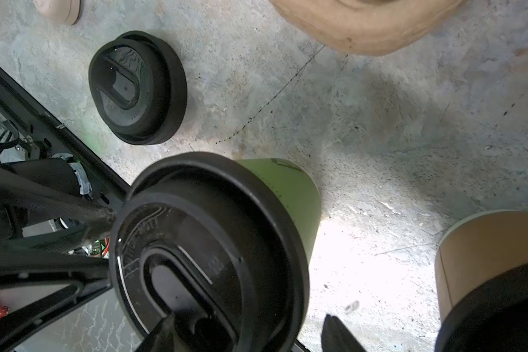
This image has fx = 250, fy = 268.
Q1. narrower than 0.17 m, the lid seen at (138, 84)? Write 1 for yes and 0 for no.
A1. 1

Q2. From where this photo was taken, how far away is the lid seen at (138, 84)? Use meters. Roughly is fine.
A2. 0.20 m

